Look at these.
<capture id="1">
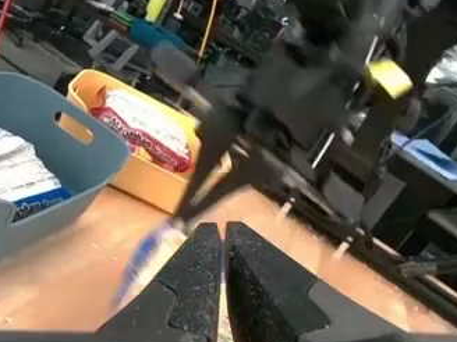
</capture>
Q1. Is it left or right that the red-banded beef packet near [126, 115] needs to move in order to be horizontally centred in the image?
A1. Right

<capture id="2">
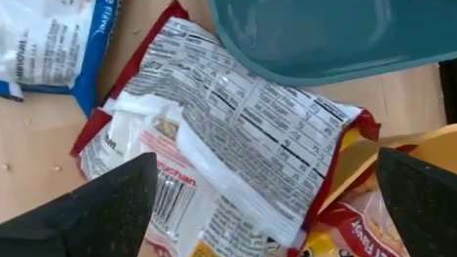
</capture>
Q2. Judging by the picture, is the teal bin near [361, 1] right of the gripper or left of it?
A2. Right

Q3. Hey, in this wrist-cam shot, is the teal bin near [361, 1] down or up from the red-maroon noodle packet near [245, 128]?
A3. Up

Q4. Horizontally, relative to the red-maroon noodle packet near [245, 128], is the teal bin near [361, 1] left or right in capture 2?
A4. Right

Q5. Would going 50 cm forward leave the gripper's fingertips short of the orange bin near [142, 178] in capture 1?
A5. No

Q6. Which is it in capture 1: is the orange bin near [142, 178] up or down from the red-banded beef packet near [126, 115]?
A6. Down

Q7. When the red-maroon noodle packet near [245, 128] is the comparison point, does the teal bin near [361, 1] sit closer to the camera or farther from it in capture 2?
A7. Farther

